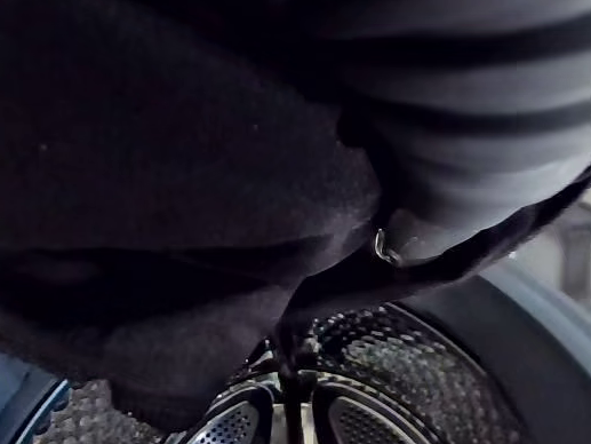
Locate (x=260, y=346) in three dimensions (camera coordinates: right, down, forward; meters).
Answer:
(-0.011, 0.038, 0.106)

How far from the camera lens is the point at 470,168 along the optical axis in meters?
0.061

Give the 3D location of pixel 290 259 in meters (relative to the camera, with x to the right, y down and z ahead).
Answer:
(-0.001, 0.008, 0.075)

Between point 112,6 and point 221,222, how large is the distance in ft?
0.132

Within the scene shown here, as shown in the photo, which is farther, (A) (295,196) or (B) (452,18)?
(A) (295,196)

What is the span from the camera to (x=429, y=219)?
0.243 feet

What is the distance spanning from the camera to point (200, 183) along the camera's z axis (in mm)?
68

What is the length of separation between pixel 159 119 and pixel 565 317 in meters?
0.206

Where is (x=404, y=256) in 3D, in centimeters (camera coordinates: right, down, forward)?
(2.9, 0.9, 9.0)

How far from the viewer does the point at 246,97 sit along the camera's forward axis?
62 millimetres

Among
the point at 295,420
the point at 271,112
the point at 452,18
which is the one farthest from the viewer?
the point at 295,420

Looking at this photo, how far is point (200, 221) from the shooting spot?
69 millimetres

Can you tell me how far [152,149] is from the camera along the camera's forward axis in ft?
0.214

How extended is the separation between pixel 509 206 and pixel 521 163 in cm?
1.3

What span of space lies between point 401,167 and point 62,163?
0.205 feet

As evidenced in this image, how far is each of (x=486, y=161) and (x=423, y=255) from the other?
0.035m

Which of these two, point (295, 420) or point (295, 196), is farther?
point (295, 420)

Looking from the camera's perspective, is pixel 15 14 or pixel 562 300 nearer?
pixel 15 14

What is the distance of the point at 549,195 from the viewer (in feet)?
0.220

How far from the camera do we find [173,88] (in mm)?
61

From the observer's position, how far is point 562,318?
6.79 inches

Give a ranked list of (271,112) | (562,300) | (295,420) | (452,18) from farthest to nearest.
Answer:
(562,300)
(295,420)
(271,112)
(452,18)
